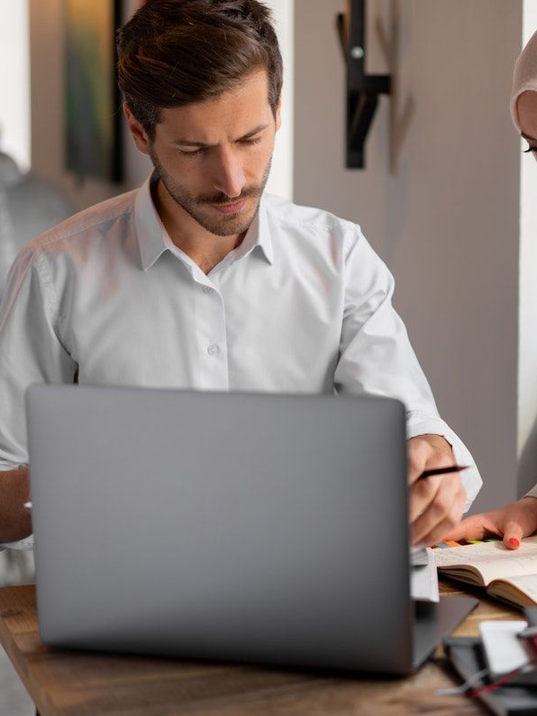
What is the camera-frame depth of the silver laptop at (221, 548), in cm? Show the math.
Opposite edges: (35, 587), (472, 604)
Physical size parallel to the image plane ≈ 38.5 cm
Size in pixels = √((472 - 35)² + (604 - 587)²) = 437 px
Focal length ≈ 1220 px
Distance = focal length · physical size / size in pixels = 1220 · 38.5 / 437 = 107.5 cm
